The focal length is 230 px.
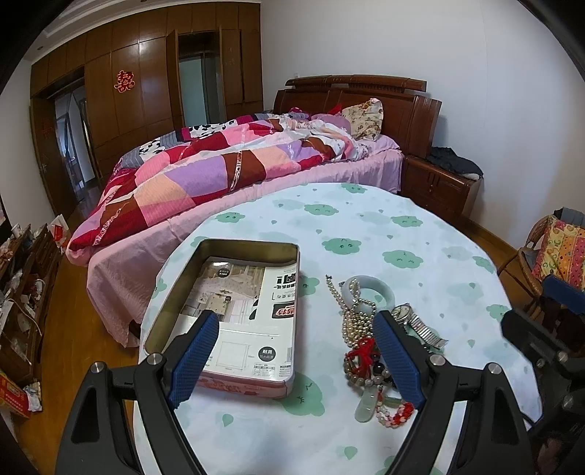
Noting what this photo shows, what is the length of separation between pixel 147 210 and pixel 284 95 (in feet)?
8.044

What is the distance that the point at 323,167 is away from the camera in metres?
1.124

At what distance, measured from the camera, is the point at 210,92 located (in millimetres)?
2756

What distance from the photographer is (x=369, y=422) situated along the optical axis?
161 millimetres

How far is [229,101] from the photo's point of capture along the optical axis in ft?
8.607

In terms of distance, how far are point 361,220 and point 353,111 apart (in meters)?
1.534

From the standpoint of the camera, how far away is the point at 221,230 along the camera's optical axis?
16.29 inches

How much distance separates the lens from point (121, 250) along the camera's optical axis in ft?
2.083

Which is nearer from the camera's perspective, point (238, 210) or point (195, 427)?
point (195, 427)

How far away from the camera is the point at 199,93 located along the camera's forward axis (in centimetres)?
288.7

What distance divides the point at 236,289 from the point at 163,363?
0.239m

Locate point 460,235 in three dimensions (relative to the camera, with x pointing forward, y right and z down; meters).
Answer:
(0.380, 0.349, -0.035)

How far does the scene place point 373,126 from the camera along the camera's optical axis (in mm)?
1400

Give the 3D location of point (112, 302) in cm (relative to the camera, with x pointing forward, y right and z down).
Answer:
(65.9, -72.5, 20.1)

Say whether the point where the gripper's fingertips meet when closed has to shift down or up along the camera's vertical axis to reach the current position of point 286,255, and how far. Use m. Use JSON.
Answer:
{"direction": "up", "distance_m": 0.029}

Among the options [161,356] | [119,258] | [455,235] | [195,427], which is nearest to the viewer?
[161,356]

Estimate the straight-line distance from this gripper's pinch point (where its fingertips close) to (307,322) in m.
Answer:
0.146

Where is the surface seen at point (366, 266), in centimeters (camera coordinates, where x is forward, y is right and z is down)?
(33.8, 11.2, 2.3)

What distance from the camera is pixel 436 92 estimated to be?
112.7 centimetres

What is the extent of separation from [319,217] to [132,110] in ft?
10.318

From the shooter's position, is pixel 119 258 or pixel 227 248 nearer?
pixel 227 248

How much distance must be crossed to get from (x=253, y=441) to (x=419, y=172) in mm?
1618

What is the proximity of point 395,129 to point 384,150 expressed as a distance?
0.252 metres

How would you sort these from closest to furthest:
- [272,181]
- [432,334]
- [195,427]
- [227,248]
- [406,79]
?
[195,427], [432,334], [227,248], [272,181], [406,79]

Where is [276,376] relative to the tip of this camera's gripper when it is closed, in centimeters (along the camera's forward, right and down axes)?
(7.5, -1.8, 9.3)

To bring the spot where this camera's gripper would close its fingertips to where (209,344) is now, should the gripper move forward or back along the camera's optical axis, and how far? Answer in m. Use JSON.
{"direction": "back", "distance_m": 0.033}

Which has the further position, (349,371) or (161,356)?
(349,371)
